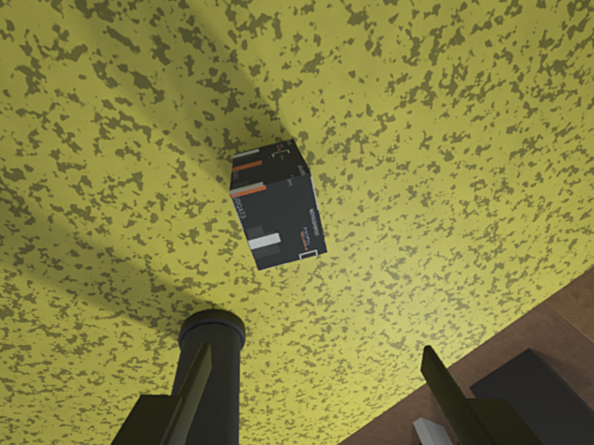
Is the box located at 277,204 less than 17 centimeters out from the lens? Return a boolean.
false

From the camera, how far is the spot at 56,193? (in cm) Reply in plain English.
The spot at 56,193 sits 30.0 centimeters from the camera.

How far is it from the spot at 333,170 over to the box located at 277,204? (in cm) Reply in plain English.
The distance from the spot at 333,170 to the box located at 277,204 is 12.1 centimeters.

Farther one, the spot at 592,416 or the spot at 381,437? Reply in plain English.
Checking the spot at 592,416 against the spot at 381,437, the farther from the camera turns out to be the spot at 381,437.

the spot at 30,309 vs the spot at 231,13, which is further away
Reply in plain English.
Depth comparison of the spot at 30,309 and the spot at 231,13: the farther is the spot at 30,309.

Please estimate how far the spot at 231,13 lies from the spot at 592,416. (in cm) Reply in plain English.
The vector from the spot at 231,13 to the spot at 592,416 has a length of 250.8 centimeters.

